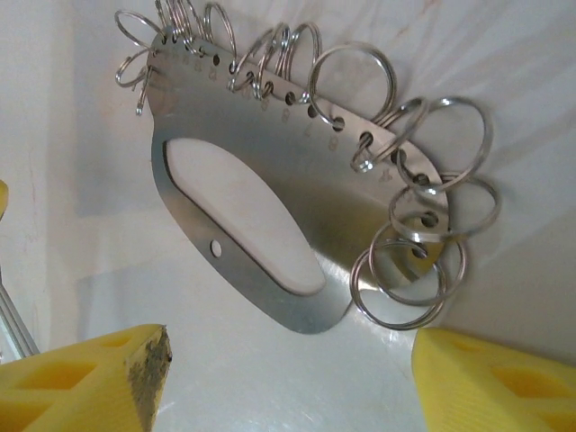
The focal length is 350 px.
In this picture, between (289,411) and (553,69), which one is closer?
(553,69)

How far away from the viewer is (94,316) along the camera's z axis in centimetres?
27.0

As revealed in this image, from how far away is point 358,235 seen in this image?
0.341ft

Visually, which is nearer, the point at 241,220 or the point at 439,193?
the point at 439,193

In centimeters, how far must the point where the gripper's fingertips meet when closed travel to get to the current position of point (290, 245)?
3.8

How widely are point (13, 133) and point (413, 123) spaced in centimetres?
43.5

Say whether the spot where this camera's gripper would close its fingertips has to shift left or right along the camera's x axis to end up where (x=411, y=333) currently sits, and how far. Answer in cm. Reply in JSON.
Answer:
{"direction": "right", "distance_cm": 3.4}

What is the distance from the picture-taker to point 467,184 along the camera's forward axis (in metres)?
0.084

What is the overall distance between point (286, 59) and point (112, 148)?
0.144 m

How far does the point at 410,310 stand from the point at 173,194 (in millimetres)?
121

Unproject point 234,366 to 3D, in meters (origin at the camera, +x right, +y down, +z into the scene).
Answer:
(-0.023, 0.067, 0.156)

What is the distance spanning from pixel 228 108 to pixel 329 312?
83 millimetres

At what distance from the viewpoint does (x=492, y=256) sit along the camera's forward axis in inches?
3.23

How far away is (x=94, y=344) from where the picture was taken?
0.078 metres

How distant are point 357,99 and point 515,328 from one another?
2.76 inches

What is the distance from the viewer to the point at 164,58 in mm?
158

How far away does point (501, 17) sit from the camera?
0.075m

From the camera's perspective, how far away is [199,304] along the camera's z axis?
168 mm

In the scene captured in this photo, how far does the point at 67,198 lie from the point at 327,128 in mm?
252

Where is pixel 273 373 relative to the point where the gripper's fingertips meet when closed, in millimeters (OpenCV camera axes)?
(-7, 29, 45)

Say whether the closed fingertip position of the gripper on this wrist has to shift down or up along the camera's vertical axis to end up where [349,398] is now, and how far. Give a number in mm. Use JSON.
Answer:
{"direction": "down", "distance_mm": 26}

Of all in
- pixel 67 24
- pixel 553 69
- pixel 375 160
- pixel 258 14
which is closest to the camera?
pixel 553 69

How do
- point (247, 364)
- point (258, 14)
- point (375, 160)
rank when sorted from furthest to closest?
point (247, 364)
point (258, 14)
point (375, 160)

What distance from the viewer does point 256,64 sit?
124 millimetres

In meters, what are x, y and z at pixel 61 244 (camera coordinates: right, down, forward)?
(-0.196, 0.025, 0.306)

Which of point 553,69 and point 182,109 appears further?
point 182,109

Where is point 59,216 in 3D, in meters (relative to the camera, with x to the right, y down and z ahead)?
(-0.192, 0.000, 0.298)
